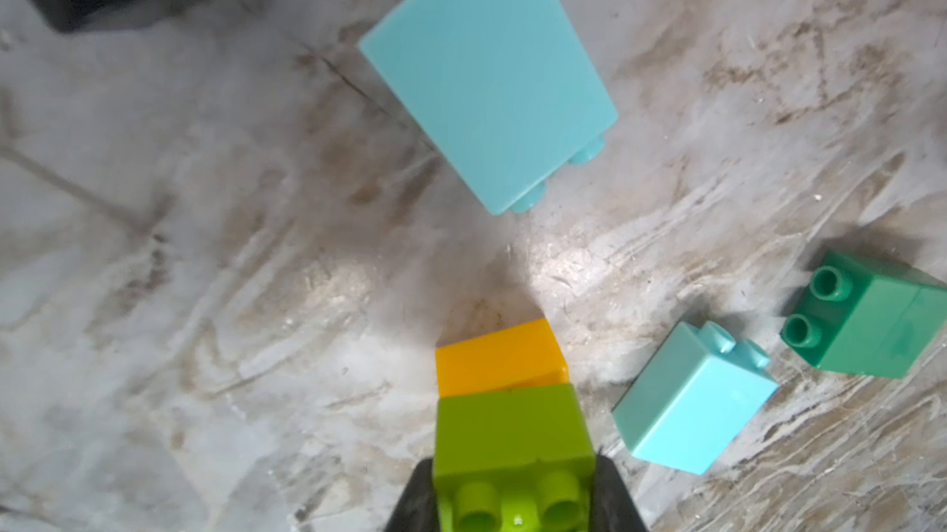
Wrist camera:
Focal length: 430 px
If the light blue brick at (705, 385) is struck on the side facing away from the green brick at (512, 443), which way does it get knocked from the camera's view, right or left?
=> left
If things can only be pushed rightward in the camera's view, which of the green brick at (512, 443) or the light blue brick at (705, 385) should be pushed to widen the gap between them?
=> the light blue brick
